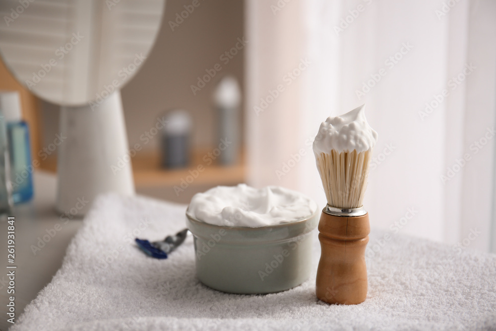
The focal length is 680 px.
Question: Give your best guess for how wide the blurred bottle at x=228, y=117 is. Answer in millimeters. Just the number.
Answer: 39

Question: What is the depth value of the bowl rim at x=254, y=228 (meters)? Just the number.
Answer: 0.462

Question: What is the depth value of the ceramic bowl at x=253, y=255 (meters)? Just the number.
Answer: 0.469

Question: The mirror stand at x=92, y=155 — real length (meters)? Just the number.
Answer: 0.124

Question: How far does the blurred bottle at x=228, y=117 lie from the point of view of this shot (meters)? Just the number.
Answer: 1.209

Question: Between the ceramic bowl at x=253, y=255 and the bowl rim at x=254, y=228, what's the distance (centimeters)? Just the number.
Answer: 2.0

